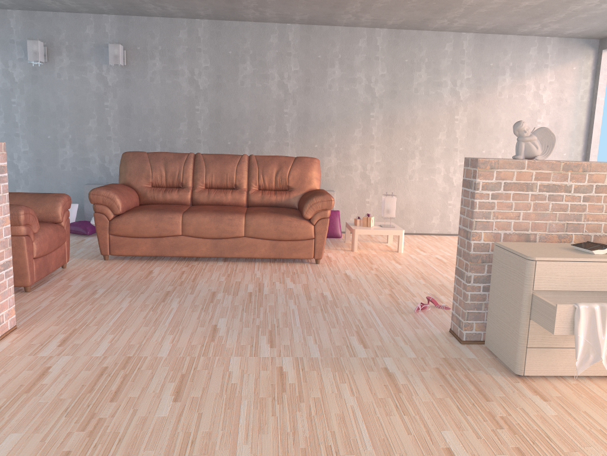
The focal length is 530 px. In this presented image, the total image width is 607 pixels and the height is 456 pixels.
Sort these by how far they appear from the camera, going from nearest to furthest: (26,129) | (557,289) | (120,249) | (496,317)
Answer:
(557,289) → (496,317) → (120,249) → (26,129)

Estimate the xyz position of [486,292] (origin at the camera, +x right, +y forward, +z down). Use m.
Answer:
(1.04, 2.98, 0.36)

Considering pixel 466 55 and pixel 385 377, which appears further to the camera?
pixel 466 55

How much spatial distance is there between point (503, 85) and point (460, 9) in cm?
155

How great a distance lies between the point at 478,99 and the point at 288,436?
5.49 meters

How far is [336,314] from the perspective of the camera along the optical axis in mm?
3468

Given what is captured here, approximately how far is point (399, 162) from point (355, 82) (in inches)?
43.3

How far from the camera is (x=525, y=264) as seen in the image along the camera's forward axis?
8.28 ft

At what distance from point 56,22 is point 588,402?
6.29 m

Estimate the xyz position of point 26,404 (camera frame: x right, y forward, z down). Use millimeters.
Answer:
(-1151, 2183, 732)

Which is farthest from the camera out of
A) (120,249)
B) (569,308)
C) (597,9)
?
(597,9)

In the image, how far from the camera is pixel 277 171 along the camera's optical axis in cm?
542

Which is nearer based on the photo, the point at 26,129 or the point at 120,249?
the point at 120,249

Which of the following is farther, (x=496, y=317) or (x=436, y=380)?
(x=496, y=317)

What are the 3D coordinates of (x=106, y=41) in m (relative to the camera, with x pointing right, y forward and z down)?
(-2.26, 6.05, -2.15)

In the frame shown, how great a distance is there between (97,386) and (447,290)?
272cm

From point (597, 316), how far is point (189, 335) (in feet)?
6.83

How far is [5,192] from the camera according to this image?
9.40 feet

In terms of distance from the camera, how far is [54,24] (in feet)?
19.6

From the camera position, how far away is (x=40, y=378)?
2.42m

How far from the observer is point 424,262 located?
509 centimetres

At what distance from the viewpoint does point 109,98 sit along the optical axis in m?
6.15

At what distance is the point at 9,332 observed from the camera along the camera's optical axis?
2.94m
